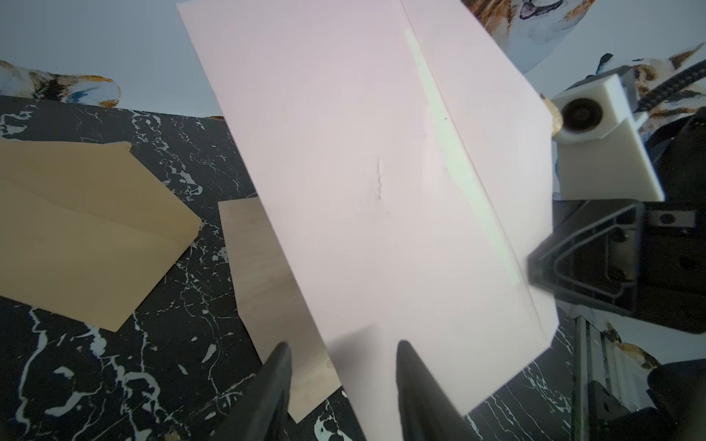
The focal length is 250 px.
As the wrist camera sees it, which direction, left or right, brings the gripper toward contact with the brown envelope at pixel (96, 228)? left
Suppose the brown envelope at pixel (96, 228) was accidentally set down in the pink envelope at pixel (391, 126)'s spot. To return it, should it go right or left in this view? left
